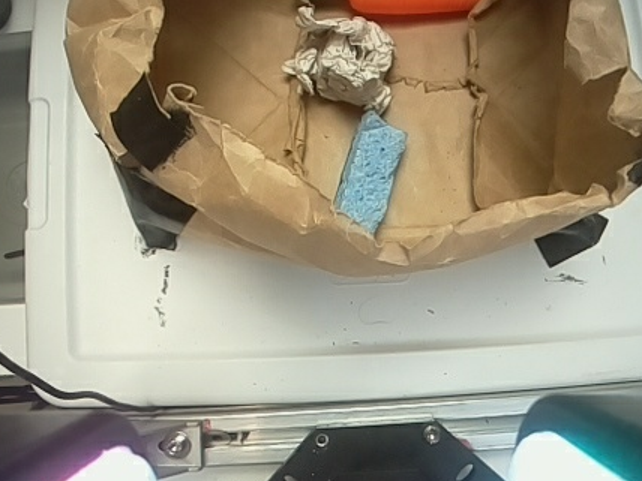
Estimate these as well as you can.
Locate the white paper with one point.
(341, 56)
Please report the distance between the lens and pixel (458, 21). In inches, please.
12.3 inches
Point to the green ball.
Not visible
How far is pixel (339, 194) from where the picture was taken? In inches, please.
11.2 inches
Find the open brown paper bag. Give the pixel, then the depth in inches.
(242, 194), 6.9 inches
